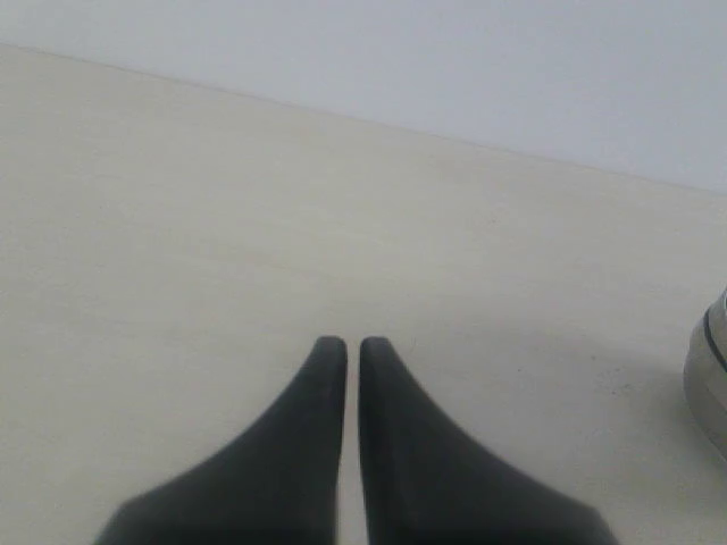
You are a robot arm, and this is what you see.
Which is the closer of the two, the point at (383, 273) or the point at (471, 166)?
The nearer one is the point at (383, 273).
Give an estimate of the distance between the point at (713, 17) and the point at (82, 323). No need to be exact.
I get 65 cm.
Compare the depth of the point at (82, 323) and the point at (381, 176); which is closer to the camera?
Closer: the point at (82, 323)
what is distance between the point at (552, 384) and the point at (550, 362)
No need to be exact.
About 2 cm, straight-line.
Distance from camera to the point at (552, 384): does it exceed 24 cm?
yes
Is the point at (713, 17) less than 30 cm from the camera?
no
